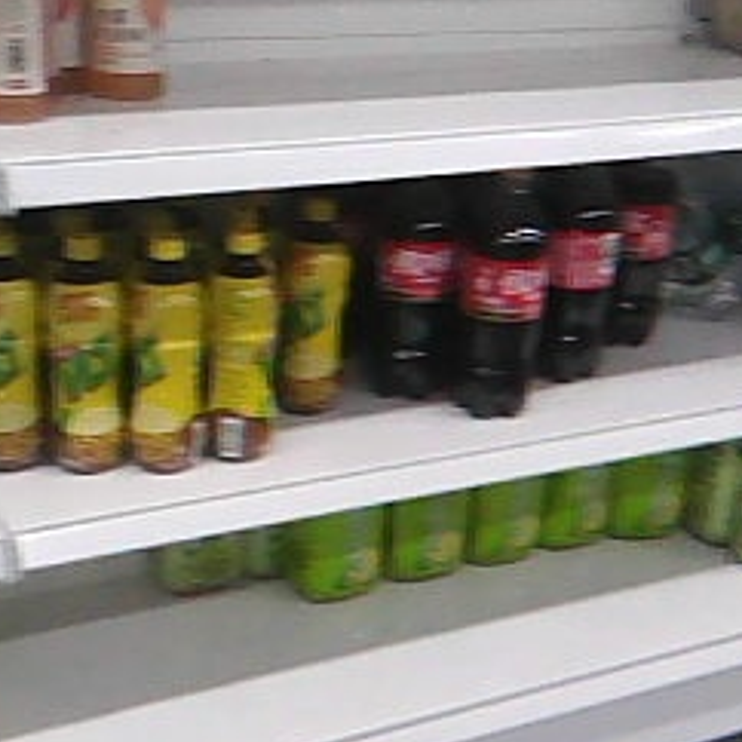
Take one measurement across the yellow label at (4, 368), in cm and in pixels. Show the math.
Real size ≈ 12.8 cm
Opposite edges: (4, 283), (4, 433)
Size in the image = 433 − 283 = 150 px
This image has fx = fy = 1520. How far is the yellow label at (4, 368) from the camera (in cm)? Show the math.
Distance from the camera = focal length × real size ÷ size in the image = 1520 × 12.8 ÷ 150 = 129.7 cm
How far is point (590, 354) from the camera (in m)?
1.526
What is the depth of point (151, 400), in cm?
127.8
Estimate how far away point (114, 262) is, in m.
1.246
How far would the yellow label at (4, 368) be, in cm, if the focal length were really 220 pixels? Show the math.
Distance from the camera = focal length × real size ÷ size in the image = 220 × 12.8 ÷ 150 = 18.8 cm
